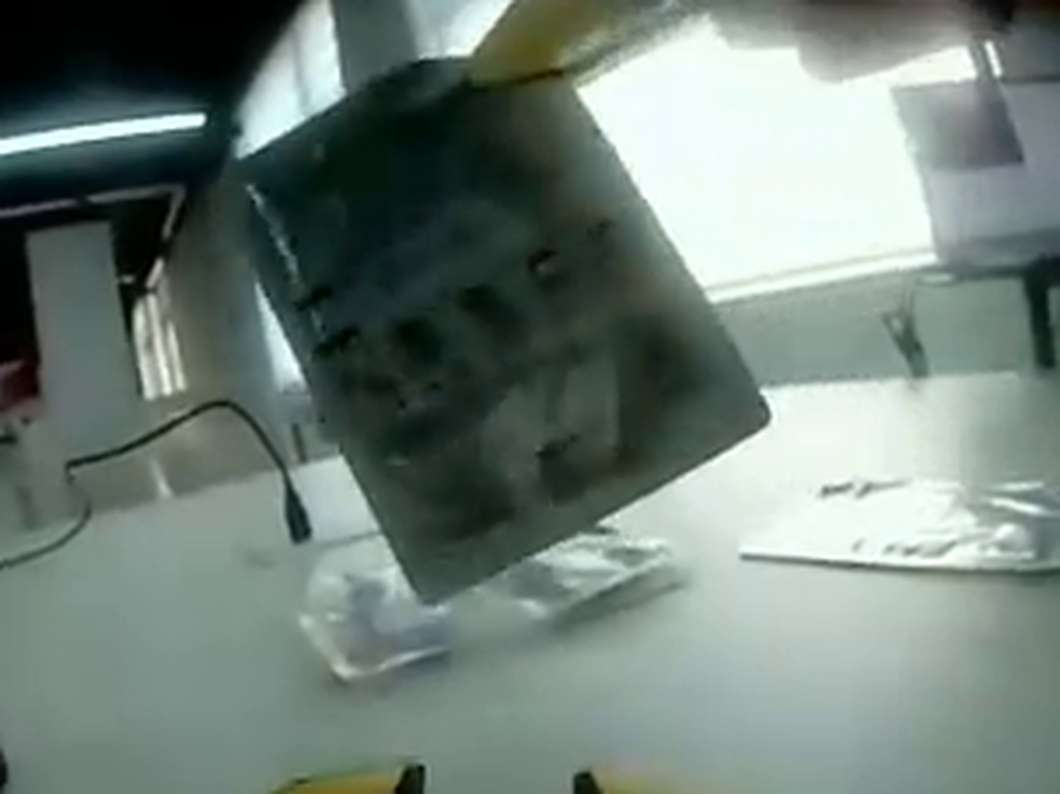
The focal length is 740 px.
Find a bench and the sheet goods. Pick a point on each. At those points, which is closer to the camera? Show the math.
Bench: at (1012, 760), depth ~ 13.6 cm
Sheet goods: at (495, 323), depth ~ 21.9 cm
Comparison: 13.6 < 21.9
Answer: bench
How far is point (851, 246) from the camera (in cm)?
117.0
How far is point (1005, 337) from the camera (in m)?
0.850
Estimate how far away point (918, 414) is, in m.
0.563
